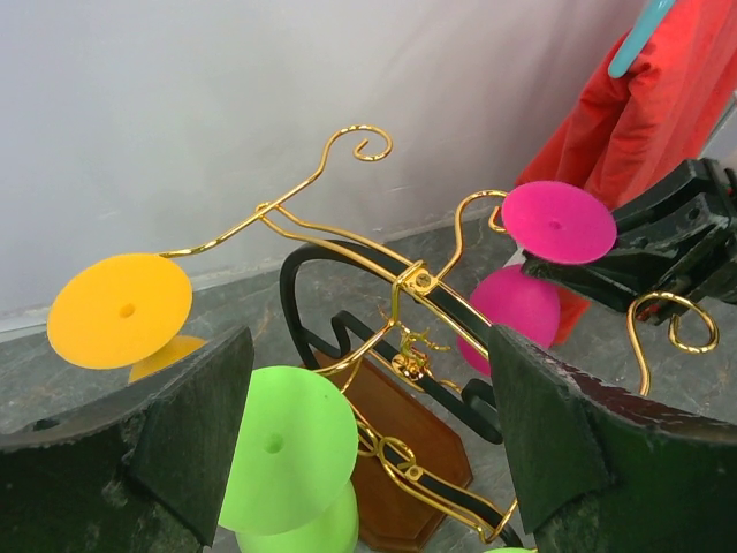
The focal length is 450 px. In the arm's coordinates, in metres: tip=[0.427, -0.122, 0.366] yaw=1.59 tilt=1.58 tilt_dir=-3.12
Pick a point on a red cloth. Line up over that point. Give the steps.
Red cloth: at (633, 126)
Spot straight below the gripper: (361, 533)
Gap right in the image ≈ 0.185 m
Gap up in the image ≈ 0.198 m
Image right, in the arm's axes = (cos(yaw), sin(yaw)) = (cos(1.59), sin(1.59)) = (-0.019, 1.000)
Image up, in the arm's axes = (-sin(yaw), cos(yaw)) = (-1.000, -0.019)
Move = gap right × image right + gap up × image up = 0.185 × (-0.019, 1.000) + 0.198 × (-1.000, -0.019) = (-0.202, 0.181) m
Target = tip + move = (0.427, -0.122) + (-0.202, 0.181) = (0.225, 0.059) m
Length of the move = √((-0.202)² + 0.181²) = 0.271 m
Lined up already (within 0.02 m)? 0.271 ≥ 0.02, so no
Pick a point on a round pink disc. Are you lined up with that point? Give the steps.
Round pink disc: at (554, 218)
Spot straight below the gripper: (361, 533)
Gap right in the image ≈ 0.125 m
Gap up in the image ≈ 0.141 m
Image right, in the arm's axes = (cos(yaw), sin(yaw)) = (cos(1.59), sin(1.59)) = (-0.019, 1.000)
Image up, in the arm's axes = (-sin(yaw), cos(yaw)) = (-1.000, -0.019)
Move = gap right × image right + gap up × image up = 0.125 × (-0.019, 1.000) + 0.141 × (-1.000, -0.019) = (-0.143, 0.122) m
Target = tip + move = (0.427, -0.122) + (-0.143, 0.122) = (0.284, 0.000) m
Length of the move = √((-0.143)² + 0.122²) = 0.188 m
Lined up (within 0.02 m)? 0.188 ≥ 0.02, so no
